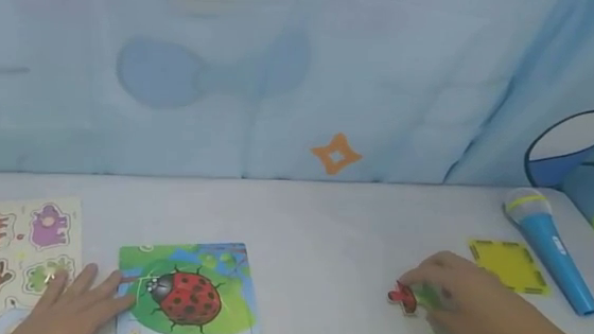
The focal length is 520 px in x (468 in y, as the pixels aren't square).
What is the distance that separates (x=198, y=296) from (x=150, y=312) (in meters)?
0.055

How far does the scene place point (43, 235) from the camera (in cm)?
58.5

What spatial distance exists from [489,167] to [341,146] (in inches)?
9.02

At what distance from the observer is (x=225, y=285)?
0.600m

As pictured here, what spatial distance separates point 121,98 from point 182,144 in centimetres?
12.1

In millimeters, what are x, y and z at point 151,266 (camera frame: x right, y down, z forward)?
(-166, 125, 594)

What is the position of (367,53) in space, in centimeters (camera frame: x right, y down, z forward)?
(7.6, -13.8, 56.9)

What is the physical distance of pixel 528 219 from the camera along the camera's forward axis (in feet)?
2.479

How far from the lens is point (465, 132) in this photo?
715mm

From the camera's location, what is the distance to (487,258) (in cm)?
71.8

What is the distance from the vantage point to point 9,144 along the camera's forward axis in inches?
23.69

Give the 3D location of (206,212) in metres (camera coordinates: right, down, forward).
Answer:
(-0.117, 0.065, 0.674)

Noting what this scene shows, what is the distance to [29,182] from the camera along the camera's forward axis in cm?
64.1

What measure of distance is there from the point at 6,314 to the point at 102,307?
98mm

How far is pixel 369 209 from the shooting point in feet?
2.461

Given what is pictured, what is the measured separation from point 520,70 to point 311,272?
35.9 cm

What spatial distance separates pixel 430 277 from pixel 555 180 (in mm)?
340

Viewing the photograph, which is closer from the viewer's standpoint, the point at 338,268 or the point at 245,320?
the point at 245,320

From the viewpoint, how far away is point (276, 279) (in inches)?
24.45
